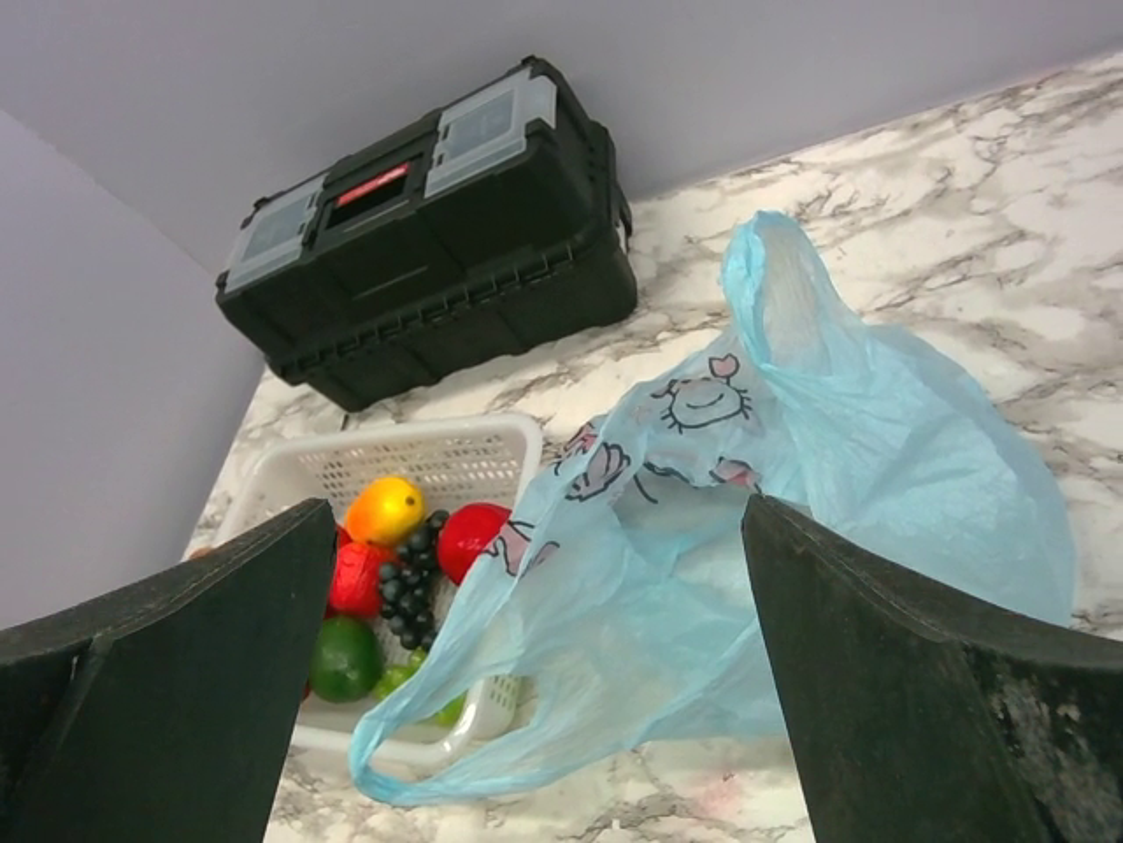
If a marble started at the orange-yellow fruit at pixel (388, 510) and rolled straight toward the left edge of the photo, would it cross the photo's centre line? No
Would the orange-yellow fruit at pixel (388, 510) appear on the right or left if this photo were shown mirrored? Right
